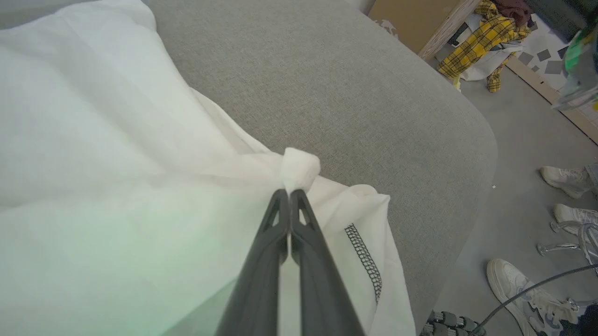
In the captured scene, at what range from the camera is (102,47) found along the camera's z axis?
207 mm

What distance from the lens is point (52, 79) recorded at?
0.18 m

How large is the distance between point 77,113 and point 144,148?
0.06 meters

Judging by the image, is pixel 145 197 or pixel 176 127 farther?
pixel 176 127

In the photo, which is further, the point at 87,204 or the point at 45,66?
the point at 45,66

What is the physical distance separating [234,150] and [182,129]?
49 mm

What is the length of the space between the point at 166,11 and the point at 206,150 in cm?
19.3

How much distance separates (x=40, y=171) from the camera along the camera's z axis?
15.1 cm

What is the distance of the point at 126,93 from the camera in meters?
0.20

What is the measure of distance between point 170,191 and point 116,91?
12.0 cm

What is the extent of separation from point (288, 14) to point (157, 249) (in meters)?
0.31

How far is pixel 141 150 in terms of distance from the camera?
17.8cm

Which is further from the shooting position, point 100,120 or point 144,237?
point 100,120

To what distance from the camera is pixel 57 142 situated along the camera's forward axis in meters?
0.16

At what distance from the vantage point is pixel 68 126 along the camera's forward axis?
0.17 m

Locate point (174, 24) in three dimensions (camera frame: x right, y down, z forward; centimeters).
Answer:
(-13.7, -15.4, 25.1)

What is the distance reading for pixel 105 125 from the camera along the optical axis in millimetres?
179

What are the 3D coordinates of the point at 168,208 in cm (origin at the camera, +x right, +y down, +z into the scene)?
(-8.3, 3.0, 14.8)

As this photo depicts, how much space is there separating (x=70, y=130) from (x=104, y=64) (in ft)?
0.24

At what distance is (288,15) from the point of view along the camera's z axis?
12.08 inches

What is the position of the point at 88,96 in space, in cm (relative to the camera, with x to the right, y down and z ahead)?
(-17.7, -5.6, 18.8)
